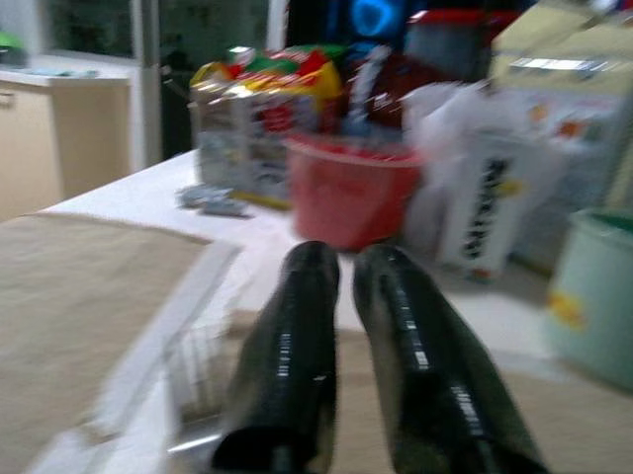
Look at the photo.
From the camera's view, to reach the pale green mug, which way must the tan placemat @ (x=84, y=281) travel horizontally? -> Right
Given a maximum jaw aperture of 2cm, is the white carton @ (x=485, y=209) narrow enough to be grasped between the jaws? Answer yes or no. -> No
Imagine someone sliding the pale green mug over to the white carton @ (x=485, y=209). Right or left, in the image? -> Left
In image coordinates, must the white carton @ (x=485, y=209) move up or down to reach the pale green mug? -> Down
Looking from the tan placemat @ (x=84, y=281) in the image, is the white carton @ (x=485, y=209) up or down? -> Up
